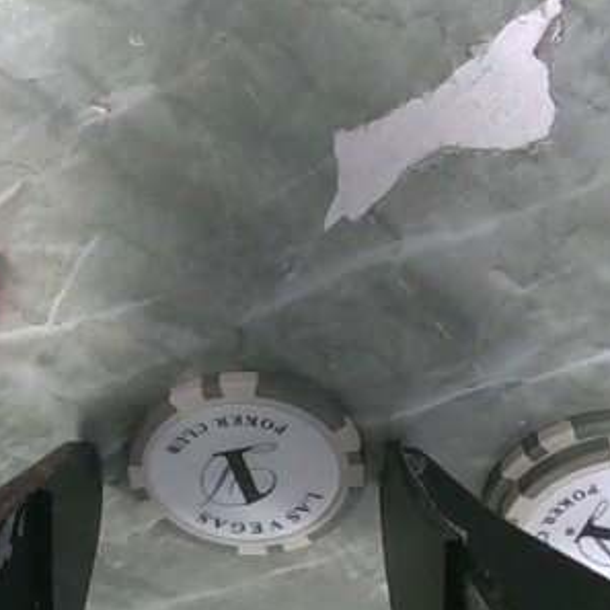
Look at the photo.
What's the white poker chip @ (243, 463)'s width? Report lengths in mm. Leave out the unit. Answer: 39
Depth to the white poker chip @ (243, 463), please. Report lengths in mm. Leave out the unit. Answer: 148
